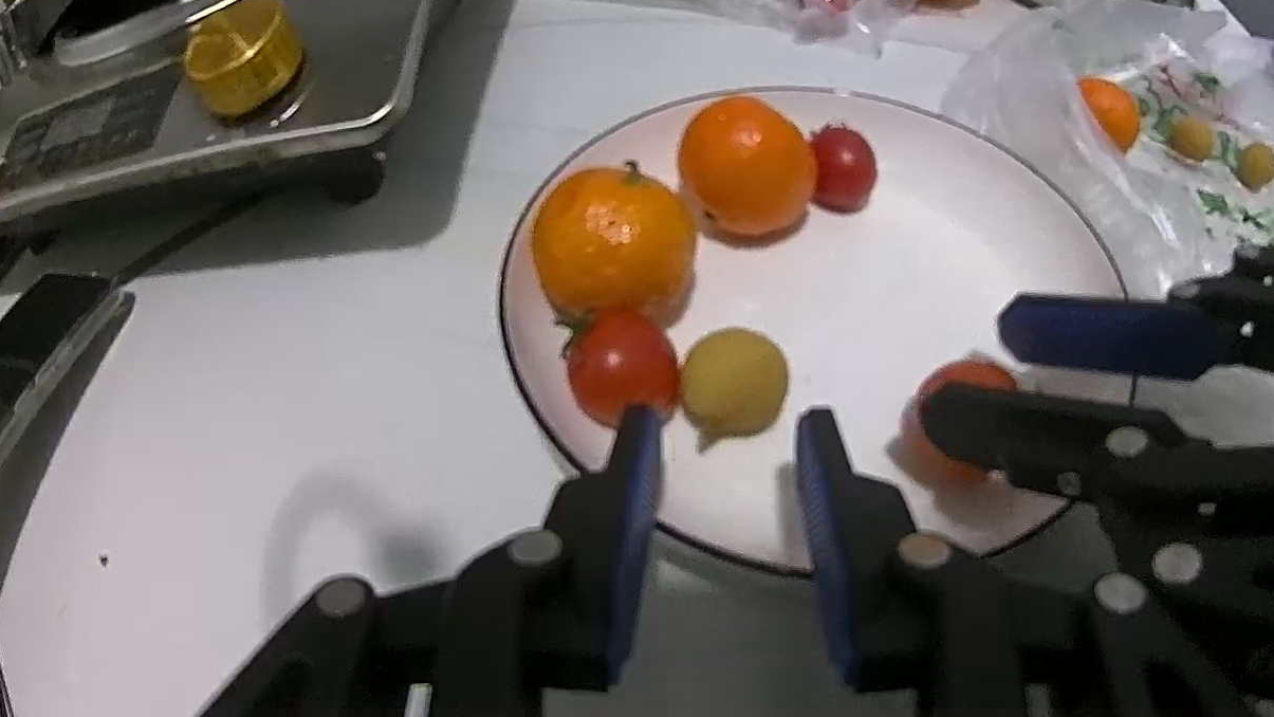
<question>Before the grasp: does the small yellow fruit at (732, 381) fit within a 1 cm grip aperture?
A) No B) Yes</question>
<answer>A)</answer>
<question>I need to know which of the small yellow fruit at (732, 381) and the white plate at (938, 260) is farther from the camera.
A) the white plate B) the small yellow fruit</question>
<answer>A)</answer>
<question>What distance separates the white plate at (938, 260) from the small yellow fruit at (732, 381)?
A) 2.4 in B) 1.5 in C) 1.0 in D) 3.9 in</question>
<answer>D)</answer>
